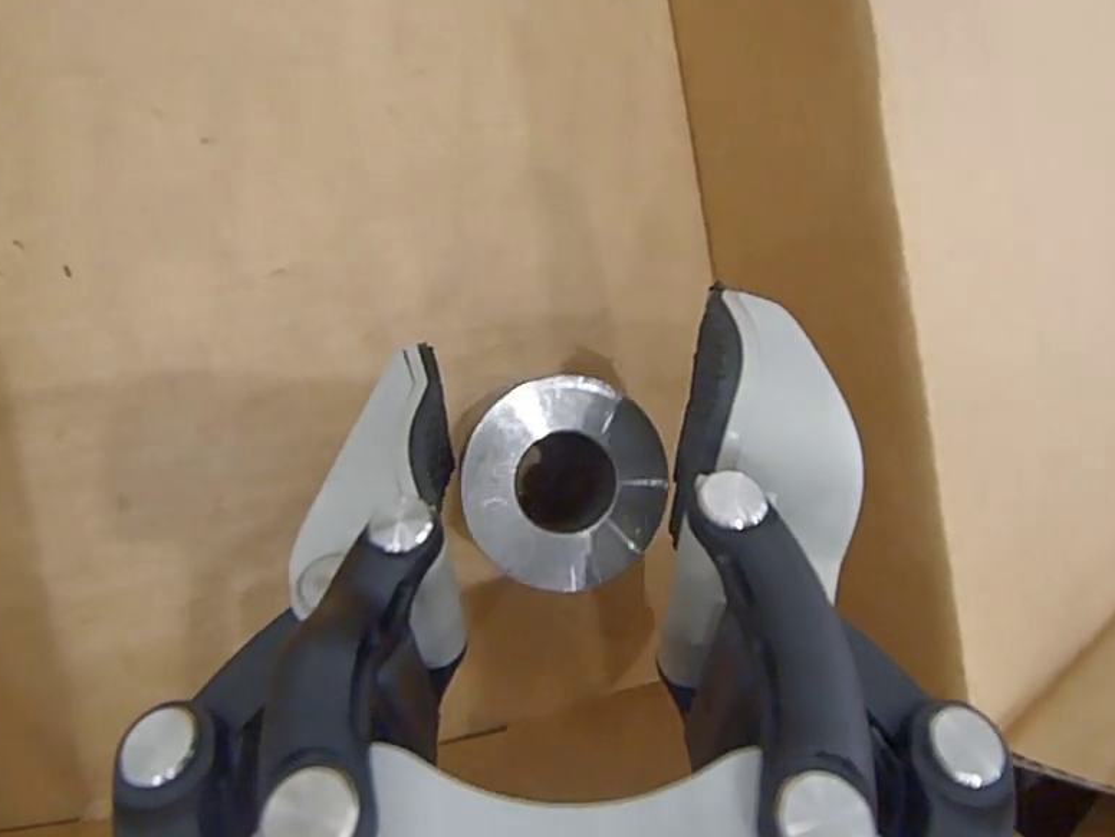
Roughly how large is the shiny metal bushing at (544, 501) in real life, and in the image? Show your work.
Real span ≈ 3.6 cm
Opposite edges: (488, 559), (639, 407)
Span in pixels = sqrt((639 - 488)^2 + (559 - 407)^2) = 214 px
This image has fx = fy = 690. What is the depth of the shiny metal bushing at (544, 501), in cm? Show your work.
Distance = focal length * real span / span in pixels = 690 * 3.6 / 214 = 11.6 cm
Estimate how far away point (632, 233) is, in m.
0.18
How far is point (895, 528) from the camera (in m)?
0.13
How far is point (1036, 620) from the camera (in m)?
0.13
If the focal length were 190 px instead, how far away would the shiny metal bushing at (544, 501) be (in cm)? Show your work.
Distance = focal length * real span / span in pixels = 190 * 3.6 / 214 = 3.2 cm
